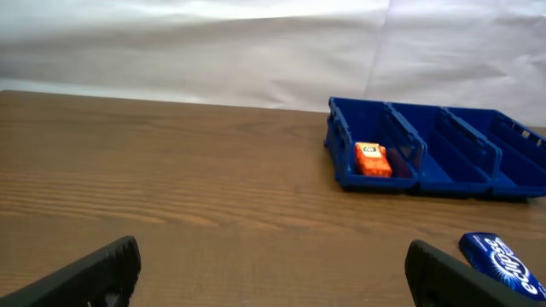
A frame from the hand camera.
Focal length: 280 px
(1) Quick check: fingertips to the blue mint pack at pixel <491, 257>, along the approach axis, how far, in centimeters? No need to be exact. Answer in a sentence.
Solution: For the fingertips to be even with the blue mint pack at pixel <491, 257>, the arm must advance 15 cm.
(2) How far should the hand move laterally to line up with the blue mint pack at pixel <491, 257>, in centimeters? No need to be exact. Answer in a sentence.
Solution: Compared with the fingertips, the blue mint pack at pixel <491, 257> sits off to the side by 22 cm to the right.
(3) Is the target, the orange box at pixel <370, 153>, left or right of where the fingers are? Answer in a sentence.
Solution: Aligning the TCP with the orange box at pixel <370, 153> requires a shift to the right.
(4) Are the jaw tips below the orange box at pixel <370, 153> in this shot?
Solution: Yes.
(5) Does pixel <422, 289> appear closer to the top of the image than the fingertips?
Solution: No.
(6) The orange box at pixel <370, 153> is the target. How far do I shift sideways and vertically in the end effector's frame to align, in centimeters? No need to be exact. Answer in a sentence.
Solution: To line the gripper up with the orange box at pixel <370, 153> in its own frame, it should move 13 cm to the right and 10 cm down.
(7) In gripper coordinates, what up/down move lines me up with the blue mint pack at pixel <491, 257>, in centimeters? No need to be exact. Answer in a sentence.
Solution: For the arm to point straight at the blue mint pack at pixel <491, 257>, its up/down shift in the gripper frame is 14 cm down.
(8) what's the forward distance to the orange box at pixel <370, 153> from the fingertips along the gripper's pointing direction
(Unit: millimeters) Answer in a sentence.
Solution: The axial distance from the jaws to the orange box at pixel <370, 153> is 287 mm.
